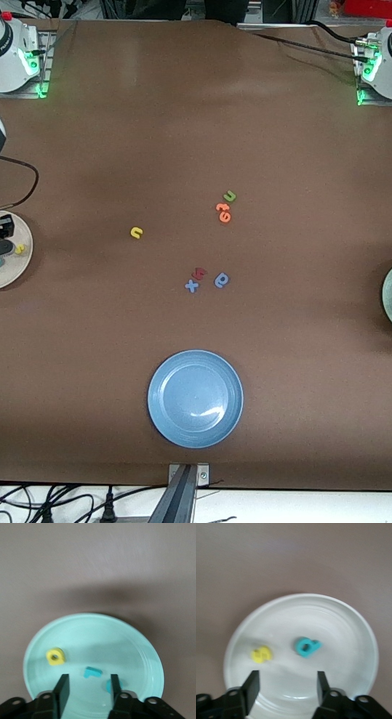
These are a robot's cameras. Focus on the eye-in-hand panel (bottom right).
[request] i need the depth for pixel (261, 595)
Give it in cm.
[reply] Approx. 20.2 centimeters.
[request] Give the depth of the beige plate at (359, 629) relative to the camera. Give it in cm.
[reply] Approx. 20.7 centimeters.
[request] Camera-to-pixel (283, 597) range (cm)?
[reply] Approx. 20.5 centimeters.
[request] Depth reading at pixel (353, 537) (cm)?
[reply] Approx. 19.7 centimeters.
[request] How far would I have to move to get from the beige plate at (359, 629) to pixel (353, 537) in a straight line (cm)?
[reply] Approx. 11.9 centimeters.
